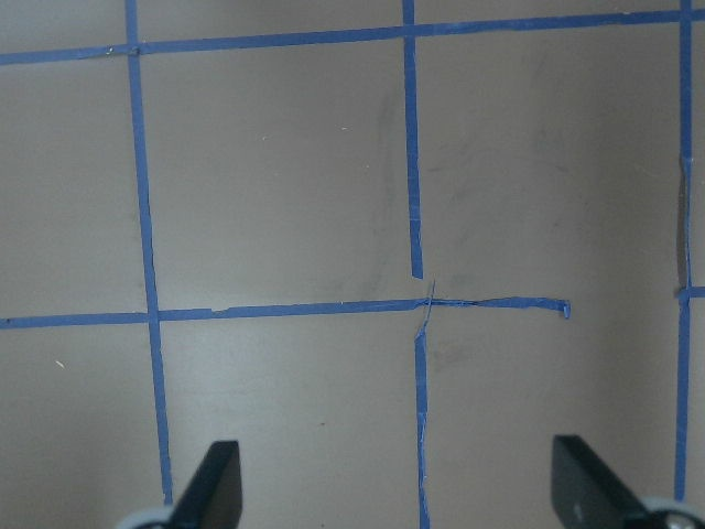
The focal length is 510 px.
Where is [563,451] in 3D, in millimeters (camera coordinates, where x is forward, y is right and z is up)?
(136, 56, -49)

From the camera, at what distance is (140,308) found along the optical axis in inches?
18.46

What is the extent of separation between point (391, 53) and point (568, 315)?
278mm

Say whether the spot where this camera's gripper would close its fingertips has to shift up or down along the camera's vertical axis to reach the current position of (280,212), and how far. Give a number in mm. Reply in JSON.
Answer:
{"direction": "up", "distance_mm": 106}

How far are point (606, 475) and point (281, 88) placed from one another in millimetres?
403

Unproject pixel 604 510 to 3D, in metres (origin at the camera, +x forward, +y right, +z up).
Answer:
(0.113, 0.056, -0.054)

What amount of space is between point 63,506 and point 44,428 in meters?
0.080

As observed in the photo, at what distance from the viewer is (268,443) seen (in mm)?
479

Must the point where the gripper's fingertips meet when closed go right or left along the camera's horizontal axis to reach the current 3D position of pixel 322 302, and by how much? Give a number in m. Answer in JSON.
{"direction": "left", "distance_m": 0.041}

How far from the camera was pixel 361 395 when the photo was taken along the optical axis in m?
0.471

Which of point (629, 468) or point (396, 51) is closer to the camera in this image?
point (396, 51)

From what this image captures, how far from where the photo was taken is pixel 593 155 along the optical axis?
443mm

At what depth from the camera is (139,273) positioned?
18.33 inches

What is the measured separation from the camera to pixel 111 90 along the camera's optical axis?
44.9cm

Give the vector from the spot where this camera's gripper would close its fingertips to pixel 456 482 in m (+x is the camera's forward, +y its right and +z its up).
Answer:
(0.316, 0.083, -0.144)

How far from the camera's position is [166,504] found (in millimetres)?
488

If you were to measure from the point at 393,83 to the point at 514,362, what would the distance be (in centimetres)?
27.0

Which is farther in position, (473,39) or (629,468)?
(629,468)

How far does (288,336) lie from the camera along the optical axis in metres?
0.468

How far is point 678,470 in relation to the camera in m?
0.469

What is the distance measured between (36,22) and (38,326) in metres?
0.272

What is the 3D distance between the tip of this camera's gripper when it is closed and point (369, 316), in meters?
0.303

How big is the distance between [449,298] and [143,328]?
0.924 ft

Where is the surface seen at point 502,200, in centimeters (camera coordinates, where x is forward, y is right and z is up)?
(44.9, 13.1, 5.8)
